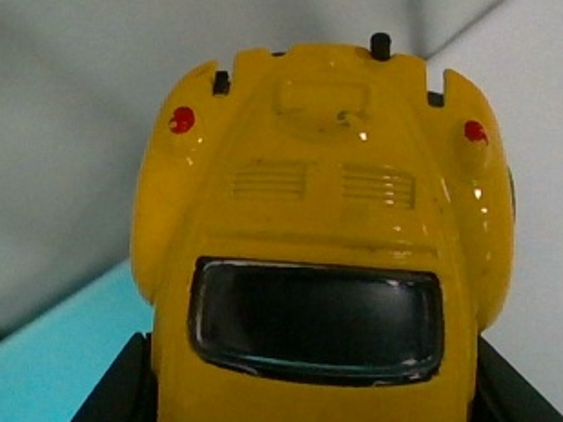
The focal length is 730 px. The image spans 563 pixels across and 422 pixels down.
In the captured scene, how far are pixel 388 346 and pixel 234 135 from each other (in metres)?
0.030

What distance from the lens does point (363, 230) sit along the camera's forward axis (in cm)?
7.8

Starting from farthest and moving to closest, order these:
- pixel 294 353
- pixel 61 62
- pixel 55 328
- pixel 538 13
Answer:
pixel 538 13
pixel 55 328
pixel 61 62
pixel 294 353

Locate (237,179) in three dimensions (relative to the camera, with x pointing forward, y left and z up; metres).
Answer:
(0.082, 0.005, 0.004)

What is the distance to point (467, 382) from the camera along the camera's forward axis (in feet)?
0.262

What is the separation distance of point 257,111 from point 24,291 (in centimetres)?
26.8

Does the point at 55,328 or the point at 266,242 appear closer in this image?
the point at 266,242

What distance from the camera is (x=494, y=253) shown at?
8.5 centimetres

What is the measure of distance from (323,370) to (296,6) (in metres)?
0.218

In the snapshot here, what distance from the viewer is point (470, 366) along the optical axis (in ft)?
0.265

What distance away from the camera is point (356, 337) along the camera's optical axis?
0.250ft

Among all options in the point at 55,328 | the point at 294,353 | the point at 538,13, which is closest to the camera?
the point at 294,353

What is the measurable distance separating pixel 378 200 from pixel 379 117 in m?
0.011

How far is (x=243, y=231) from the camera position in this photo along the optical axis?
0.259 feet

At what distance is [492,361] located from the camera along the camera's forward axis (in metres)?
0.089

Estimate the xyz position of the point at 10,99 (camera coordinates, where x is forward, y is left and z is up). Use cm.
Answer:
(22.5, 8.7, 3.6)

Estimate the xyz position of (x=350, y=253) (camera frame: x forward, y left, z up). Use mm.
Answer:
(77, -7, -4)

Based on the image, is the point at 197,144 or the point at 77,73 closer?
the point at 197,144

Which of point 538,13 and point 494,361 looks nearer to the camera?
point 494,361

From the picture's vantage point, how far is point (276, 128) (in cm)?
8.4

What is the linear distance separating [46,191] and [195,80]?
200mm

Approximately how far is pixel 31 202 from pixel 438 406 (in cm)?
23.0

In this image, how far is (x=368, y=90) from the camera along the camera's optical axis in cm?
8.7
